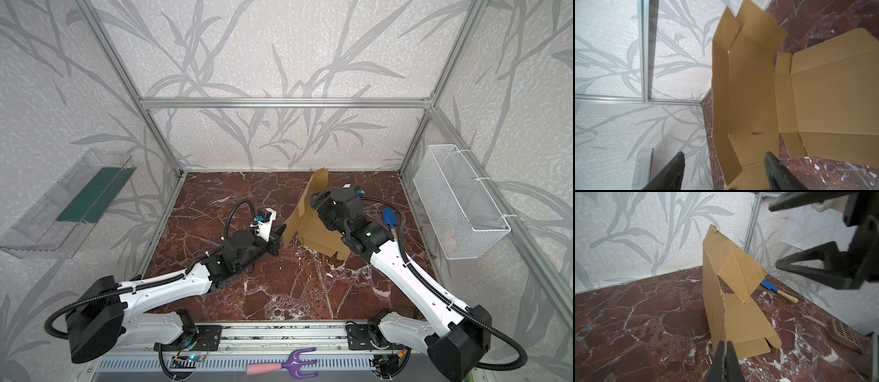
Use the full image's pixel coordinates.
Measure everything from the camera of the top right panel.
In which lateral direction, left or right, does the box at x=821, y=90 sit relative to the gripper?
right
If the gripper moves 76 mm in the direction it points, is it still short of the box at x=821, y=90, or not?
Yep.
